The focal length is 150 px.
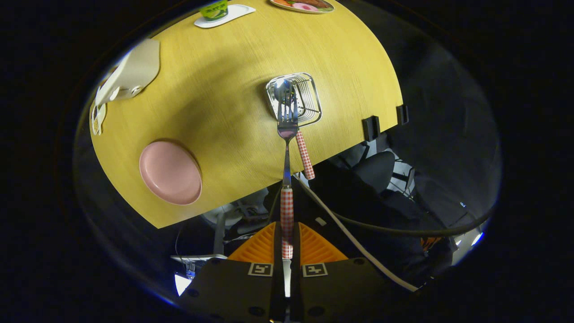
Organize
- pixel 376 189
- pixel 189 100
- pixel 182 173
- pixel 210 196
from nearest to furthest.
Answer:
pixel 189 100, pixel 182 173, pixel 210 196, pixel 376 189

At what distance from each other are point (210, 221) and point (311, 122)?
142.3 centimetres

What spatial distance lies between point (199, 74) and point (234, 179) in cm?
32.1

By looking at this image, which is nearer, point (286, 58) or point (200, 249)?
point (286, 58)

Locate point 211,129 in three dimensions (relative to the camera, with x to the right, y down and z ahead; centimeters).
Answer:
(-18.0, -9.8, 29.0)

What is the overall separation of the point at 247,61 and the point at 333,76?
8.09 inches

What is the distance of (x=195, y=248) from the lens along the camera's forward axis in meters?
0.896

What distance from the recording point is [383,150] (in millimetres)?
1403

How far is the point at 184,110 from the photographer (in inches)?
9.64

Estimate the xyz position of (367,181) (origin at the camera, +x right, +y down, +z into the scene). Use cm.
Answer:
(57.7, 12.0, 99.1)

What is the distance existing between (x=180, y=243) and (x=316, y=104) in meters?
1.465

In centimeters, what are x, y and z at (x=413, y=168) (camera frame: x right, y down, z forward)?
(98.0, 0.5, 86.4)

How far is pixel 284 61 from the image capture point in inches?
9.48

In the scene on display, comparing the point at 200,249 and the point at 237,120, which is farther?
the point at 200,249

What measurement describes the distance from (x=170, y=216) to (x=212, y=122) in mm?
441

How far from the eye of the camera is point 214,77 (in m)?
0.225

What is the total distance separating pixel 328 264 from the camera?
0.062 meters

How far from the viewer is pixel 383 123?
0.387 meters

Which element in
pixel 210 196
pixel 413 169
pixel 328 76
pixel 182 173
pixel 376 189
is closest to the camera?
pixel 328 76

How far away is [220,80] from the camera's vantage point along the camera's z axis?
0.233 meters

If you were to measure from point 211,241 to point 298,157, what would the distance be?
1.294 metres

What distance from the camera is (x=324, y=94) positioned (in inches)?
11.99

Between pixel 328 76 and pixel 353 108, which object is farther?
pixel 353 108
